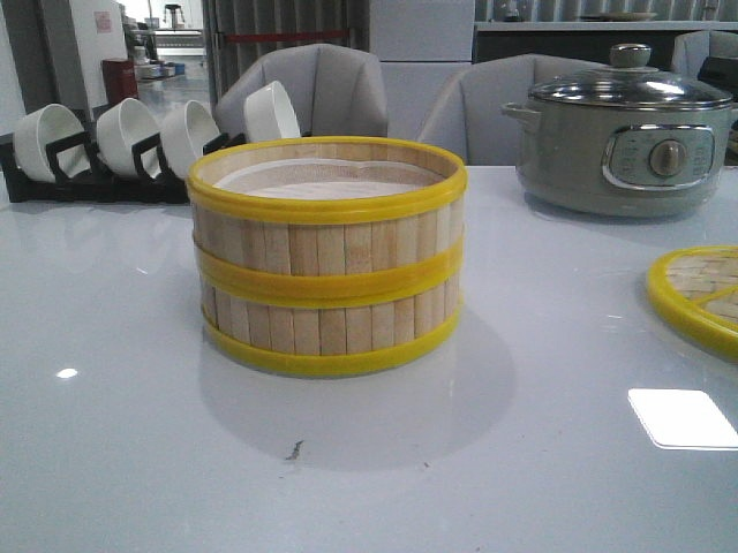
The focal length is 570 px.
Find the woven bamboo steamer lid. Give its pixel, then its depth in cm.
(693, 292), 46.8 cm
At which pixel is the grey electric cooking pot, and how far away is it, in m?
(580, 160), 0.665 m
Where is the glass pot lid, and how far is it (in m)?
(630, 78), 0.697 m
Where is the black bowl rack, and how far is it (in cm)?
(76, 172), 84.4 cm
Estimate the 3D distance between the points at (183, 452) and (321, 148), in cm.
32.0
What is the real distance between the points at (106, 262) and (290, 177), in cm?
22.4
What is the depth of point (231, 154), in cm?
50.5
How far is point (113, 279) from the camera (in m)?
0.560
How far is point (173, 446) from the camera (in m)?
0.343
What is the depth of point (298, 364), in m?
0.397
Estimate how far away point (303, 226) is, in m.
0.360
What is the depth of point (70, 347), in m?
0.443
